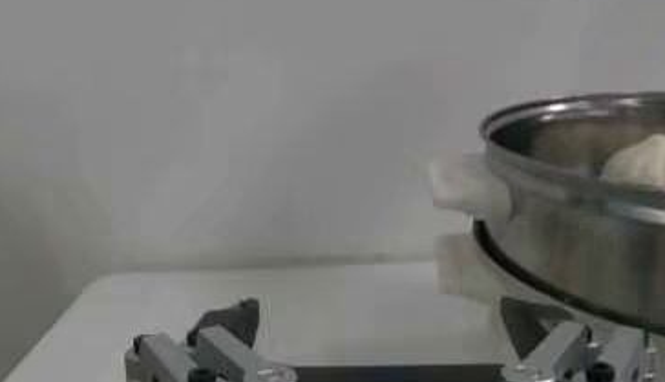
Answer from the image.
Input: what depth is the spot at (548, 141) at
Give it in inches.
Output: approximately 19 inches
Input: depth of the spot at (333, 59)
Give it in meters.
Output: approximately 0.66 meters
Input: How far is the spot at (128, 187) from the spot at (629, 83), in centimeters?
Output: approximately 59 centimeters
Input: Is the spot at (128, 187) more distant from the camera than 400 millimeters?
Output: yes
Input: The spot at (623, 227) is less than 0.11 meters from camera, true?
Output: no
